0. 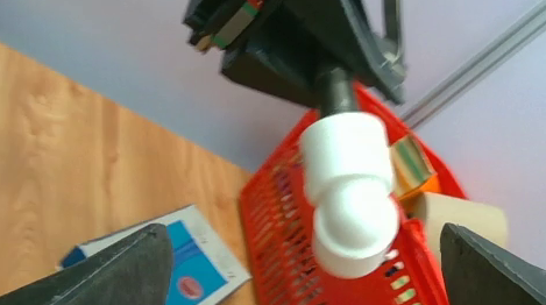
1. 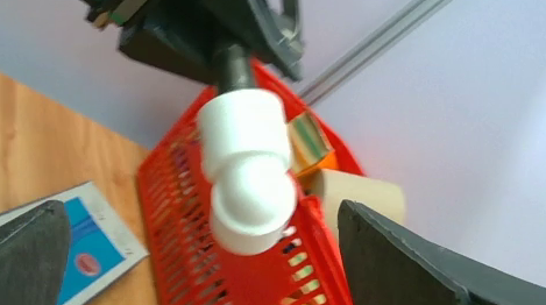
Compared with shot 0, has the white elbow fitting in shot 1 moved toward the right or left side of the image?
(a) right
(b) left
(b)

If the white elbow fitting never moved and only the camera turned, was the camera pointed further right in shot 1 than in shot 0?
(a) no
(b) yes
(b)

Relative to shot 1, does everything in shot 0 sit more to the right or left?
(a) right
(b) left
(a)

